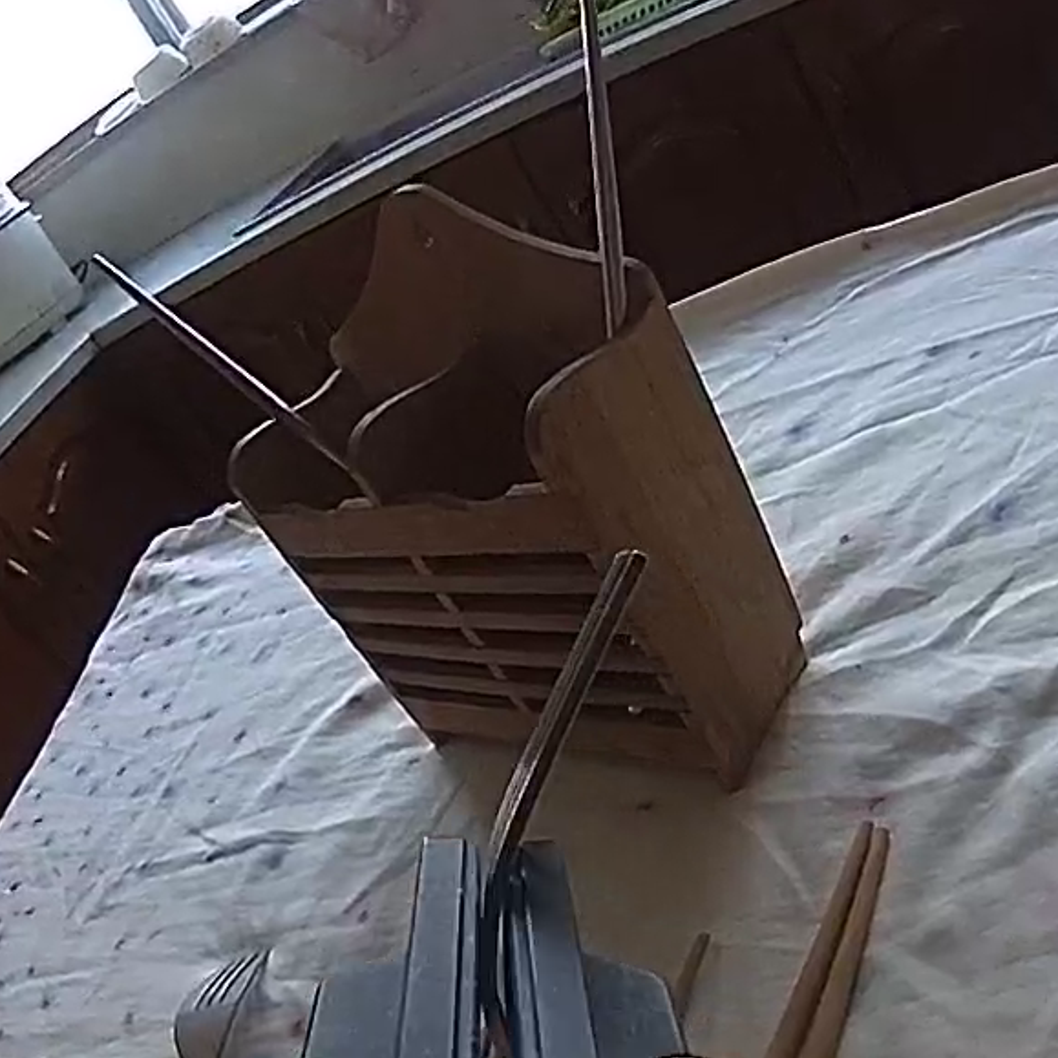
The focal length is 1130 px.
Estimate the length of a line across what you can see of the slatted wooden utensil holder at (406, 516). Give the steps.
Real span ~ 19.1 cm
Opposite edges: (332, 376), (803, 659)
Span in pixels = sqrt((803 - 332)**2 + (659 - 376)**2) = 549 px
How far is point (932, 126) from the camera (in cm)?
115.0
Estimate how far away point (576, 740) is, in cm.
36.9
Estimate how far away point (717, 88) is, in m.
1.19
